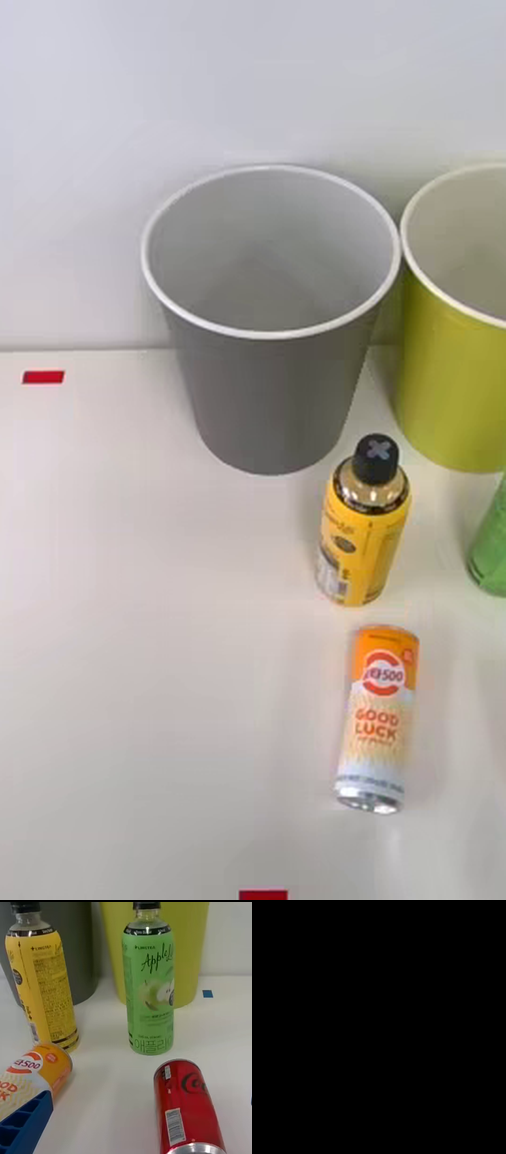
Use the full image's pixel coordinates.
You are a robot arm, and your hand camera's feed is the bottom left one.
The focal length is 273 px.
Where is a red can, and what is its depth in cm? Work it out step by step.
Location: (188, 1124)
Edges: (158, 1126), (218, 1122)
Span in the image = √((218 - 158)² + (1126 - 1122)²) = 60 px
Physical span ≈ 4.7 cm
Depth = focal length · physical span / span in the image = 273 · 4.7 / 60 = 21.4 cm
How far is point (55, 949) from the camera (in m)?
0.32
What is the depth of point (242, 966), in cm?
62.2
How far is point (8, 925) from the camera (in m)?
0.41
